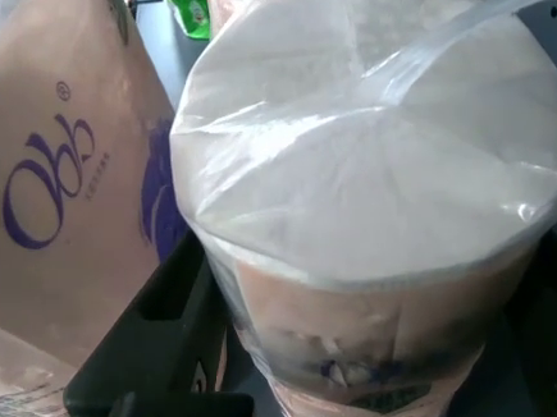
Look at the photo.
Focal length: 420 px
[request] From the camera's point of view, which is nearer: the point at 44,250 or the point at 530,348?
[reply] point at 530,348
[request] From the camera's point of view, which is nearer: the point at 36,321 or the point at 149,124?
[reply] point at 36,321
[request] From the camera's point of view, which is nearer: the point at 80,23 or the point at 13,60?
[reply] point at 13,60
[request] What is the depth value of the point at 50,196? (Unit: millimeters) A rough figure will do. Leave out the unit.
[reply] 113
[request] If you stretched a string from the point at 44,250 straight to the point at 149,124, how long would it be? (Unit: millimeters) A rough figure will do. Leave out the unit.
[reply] 73
